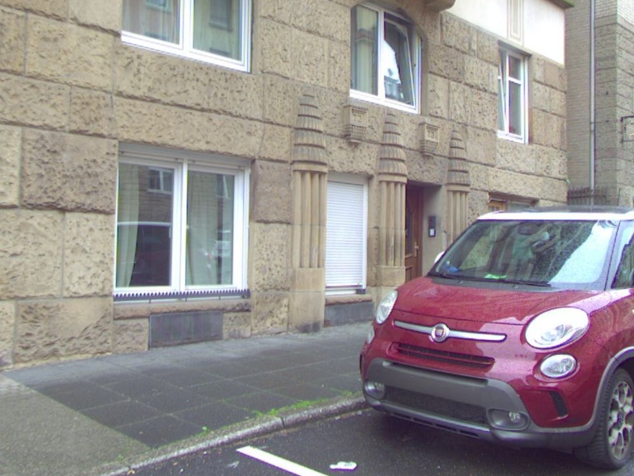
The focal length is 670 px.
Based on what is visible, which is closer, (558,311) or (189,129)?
(558,311)

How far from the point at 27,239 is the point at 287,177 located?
363cm

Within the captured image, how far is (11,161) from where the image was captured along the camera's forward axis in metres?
6.06

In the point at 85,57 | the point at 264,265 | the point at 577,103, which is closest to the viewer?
the point at 85,57

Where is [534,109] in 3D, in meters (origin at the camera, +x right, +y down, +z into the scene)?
(4.33, -2.50, 14.27)

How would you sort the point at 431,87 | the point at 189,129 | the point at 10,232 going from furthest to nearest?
the point at 431,87, the point at 189,129, the point at 10,232

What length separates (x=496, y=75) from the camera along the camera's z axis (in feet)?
42.6

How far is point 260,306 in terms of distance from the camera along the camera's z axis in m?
8.49

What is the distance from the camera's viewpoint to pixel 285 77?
879 cm

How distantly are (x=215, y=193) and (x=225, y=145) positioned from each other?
234cm

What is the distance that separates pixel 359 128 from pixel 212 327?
142 inches

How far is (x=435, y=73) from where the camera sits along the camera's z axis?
1151 cm

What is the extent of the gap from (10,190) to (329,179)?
4.82 metres

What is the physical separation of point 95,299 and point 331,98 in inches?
176

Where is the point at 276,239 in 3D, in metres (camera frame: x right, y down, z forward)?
(-0.54, 0.02, 8.70)

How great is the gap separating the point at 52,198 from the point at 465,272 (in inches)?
154

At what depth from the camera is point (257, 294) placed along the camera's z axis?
8.46 metres

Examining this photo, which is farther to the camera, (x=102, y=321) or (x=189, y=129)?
(x=189, y=129)

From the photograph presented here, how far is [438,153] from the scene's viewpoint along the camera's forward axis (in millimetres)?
11582

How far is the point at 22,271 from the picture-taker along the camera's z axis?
20.3ft

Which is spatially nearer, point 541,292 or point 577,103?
point 541,292

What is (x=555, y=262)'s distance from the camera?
6.48 metres

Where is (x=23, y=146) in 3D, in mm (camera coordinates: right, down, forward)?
(-2827, -844, 6175)
